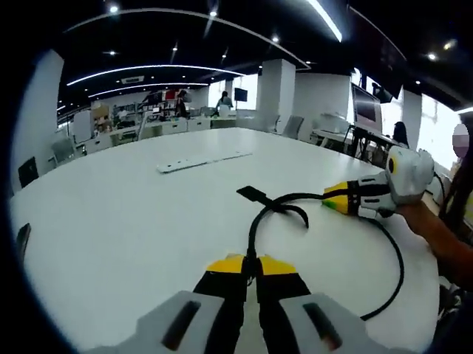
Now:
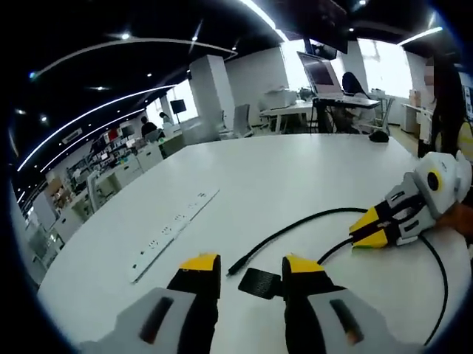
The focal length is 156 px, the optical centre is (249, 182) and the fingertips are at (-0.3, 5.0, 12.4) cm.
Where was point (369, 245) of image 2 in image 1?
[334, 204]
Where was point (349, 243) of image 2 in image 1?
[320, 199]
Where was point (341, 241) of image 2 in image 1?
[315, 194]
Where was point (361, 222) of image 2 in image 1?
[334, 187]
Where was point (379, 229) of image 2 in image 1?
[344, 194]
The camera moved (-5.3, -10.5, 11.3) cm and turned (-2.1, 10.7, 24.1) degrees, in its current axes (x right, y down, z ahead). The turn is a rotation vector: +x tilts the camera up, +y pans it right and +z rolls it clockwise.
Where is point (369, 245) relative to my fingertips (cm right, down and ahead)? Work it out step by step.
Same point in image 1: (334, 204)
Lens distortion: too large to triangulate
Estimated depth ≈ 14.2 cm
Right of the camera ≈ 15.3 cm
Down from the camera ≈ 8.1 cm
Offset = (right, down, depth) - fingertips = (15.3, 8.1, 14.2) - (-0.3, 5.0, 12.4) = (15.6, 3.1, 1.8) cm
Would the fingertips close on that exact spot? no
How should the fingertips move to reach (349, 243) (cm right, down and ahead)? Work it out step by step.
Same point in image 1: (320, 199)
Lens distortion: too large to triangulate
Estimated depth ≈ 16.5 cm
Right of the camera ≈ 13.2 cm
Down from the camera ≈ 8.1 cm
Offset = (right, down, depth) - fingertips = (13.2, 8.1, 16.5) - (-0.3, 5.0, 12.4) = (13.5, 3.1, 4.1) cm
Would the fingertips close on that exact spot? no
